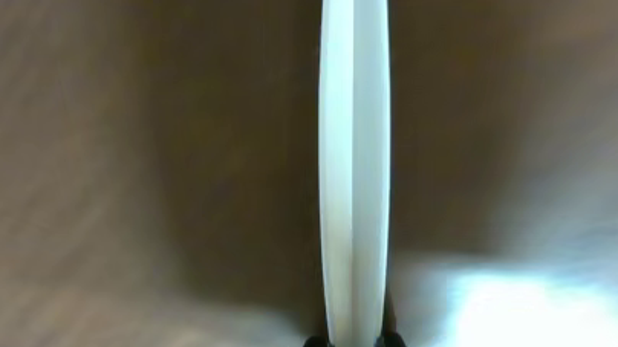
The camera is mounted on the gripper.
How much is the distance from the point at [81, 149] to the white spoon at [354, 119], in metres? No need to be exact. 0.05 m
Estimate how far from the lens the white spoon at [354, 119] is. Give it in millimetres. 81 mm
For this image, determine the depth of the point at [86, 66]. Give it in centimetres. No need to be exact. 9 cm
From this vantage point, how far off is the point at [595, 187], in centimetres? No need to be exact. 8 cm
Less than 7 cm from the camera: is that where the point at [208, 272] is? nope
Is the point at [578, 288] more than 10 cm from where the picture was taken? nope
